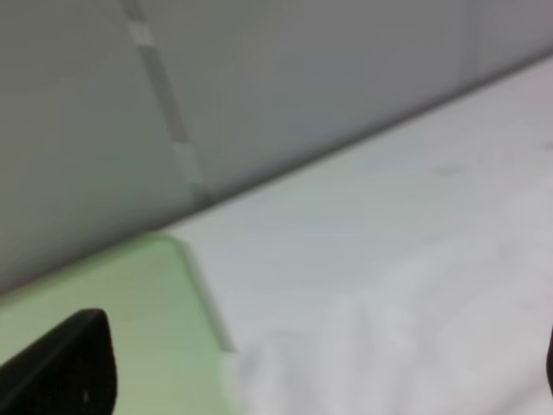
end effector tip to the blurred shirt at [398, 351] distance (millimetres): 339
